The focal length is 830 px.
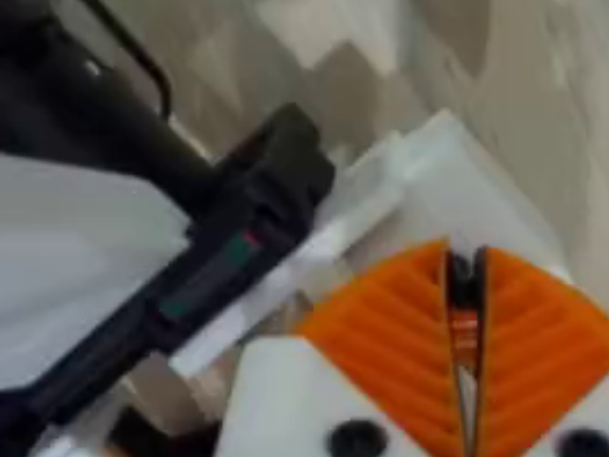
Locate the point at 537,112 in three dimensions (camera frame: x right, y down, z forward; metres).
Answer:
(0.105, -0.053, 0.366)

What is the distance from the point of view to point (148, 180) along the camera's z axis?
20.4 centimetres

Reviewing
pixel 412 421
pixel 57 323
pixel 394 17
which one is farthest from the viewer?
pixel 394 17

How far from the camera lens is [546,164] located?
0.374 meters

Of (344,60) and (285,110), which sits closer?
(285,110)

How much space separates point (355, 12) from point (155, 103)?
0.099 m

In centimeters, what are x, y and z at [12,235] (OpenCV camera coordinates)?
(-4.9, 0.1, 15.4)

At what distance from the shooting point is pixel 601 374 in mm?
126

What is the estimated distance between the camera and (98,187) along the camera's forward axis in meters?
0.182

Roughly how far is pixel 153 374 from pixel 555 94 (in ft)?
0.805

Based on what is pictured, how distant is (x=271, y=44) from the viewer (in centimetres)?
37.3

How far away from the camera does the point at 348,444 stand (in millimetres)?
119

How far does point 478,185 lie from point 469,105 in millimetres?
181

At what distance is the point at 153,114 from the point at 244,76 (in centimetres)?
16.7

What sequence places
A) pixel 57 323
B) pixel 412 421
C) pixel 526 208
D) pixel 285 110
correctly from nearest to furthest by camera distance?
pixel 412 421
pixel 57 323
pixel 526 208
pixel 285 110

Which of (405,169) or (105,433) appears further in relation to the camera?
(105,433)

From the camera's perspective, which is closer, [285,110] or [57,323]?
[57,323]

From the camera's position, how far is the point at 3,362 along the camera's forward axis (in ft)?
0.633

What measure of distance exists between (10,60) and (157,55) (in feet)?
0.605

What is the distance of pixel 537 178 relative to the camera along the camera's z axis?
377mm

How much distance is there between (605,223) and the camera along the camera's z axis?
0.380 meters

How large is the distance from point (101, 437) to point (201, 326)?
68 mm

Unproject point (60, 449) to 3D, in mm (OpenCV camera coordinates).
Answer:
(-65, 60, 243)
